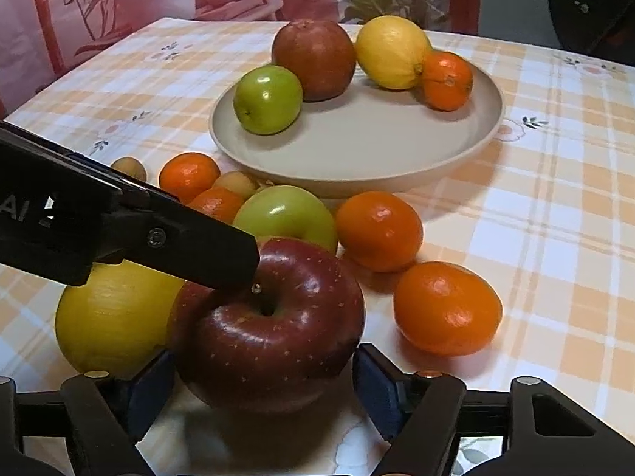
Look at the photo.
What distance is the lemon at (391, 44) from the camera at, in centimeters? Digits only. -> 28.9
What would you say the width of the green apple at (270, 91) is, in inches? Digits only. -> 1.9
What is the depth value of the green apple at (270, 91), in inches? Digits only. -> 11.1
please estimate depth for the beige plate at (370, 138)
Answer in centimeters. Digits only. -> 28.3
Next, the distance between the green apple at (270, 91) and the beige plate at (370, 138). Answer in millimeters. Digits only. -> 72
